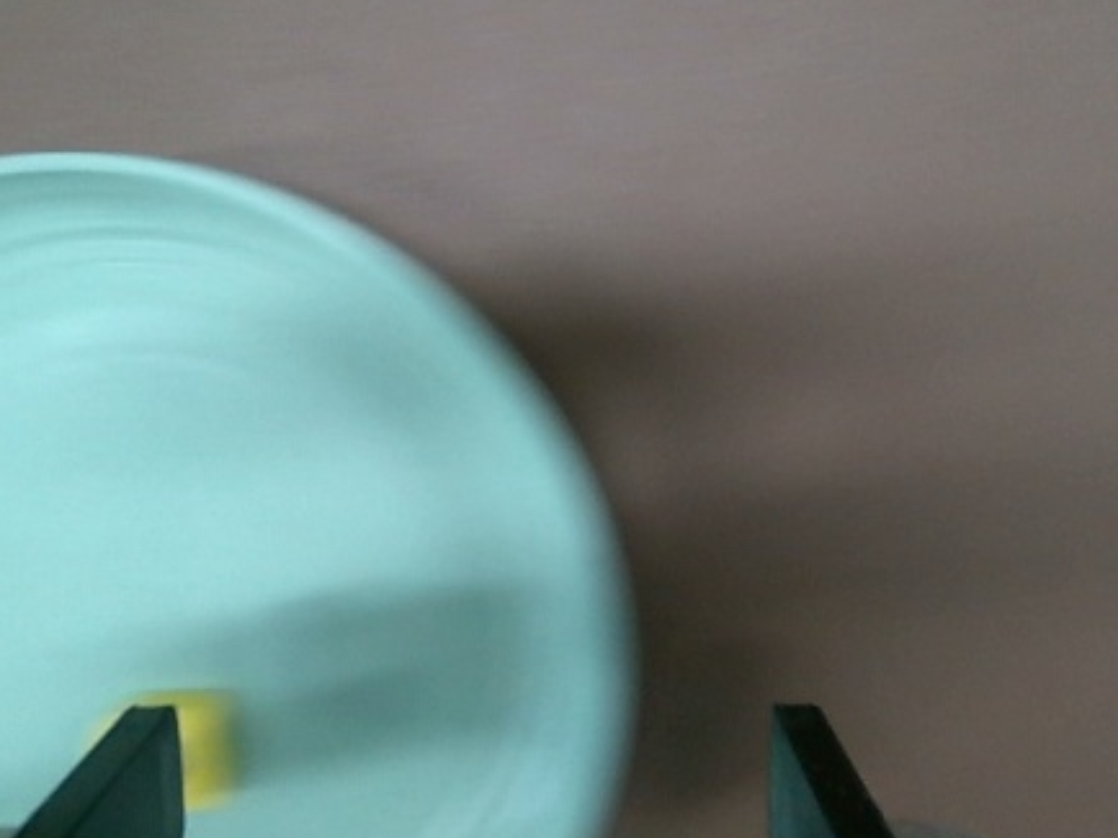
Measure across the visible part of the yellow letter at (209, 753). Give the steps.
Real size ≈ 2.5 cm
Endpoints: (180, 691), (229, 796)
Size in the image = √((229 − 180)² + (796 − 691)²) = 116 px
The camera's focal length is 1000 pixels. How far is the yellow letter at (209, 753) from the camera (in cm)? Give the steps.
Distance from the camera = focal length × real size ÷ size in the image = 1000 × 2.5 ÷ 116 = 21.6 cm
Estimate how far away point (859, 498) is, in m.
0.208
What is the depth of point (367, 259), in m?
0.178
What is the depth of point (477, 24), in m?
0.195
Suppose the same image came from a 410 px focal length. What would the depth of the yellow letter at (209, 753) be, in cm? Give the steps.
Distance from the camera = focal length × real size ÷ size in the image = 410 × 2.5 ÷ 116 = 8.8 cm
